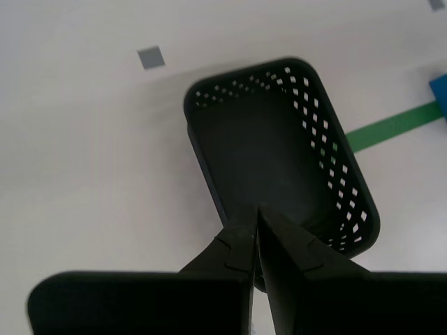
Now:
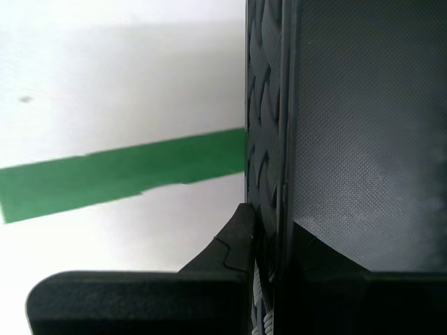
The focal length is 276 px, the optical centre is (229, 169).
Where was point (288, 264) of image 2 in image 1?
on the gripper
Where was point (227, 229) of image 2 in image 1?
on the gripper
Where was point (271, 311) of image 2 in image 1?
on the gripper
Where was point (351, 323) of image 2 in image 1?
on the gripper
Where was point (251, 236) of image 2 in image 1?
on the gripper
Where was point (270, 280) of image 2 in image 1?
on the gripper
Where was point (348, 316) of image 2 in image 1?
on the gripper
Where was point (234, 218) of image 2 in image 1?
on the gripper
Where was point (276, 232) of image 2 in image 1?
on the gripper
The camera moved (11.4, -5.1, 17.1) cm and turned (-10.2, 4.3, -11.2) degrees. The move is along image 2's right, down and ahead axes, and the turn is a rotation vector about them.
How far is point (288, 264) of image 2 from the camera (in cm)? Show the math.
Match in image 1: it moves with the camera, so can't triangulate
Estimated depth ≈ 6.6 cm
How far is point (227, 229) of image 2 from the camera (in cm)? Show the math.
Match in image 1: it moves with the camera, so can't triangulate
Estimated depth ≈ 7.9 cm
